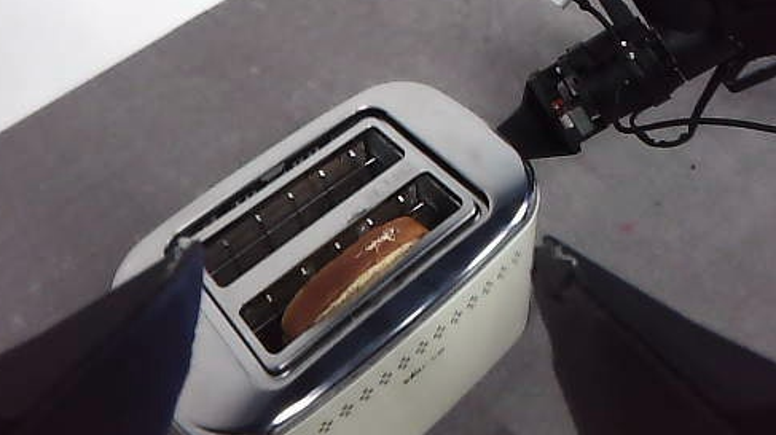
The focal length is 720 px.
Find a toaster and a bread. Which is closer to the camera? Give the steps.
Toaster: pixel (306, 415), depth ≈ 36.4 cm
Bread: pixel (356, 268), depth ≈ 41.5 cm
Comparison: 36.4 < 41.5
Closer: toaster
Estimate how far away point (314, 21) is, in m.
0.841
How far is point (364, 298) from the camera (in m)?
0.393
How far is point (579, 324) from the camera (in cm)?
10.9
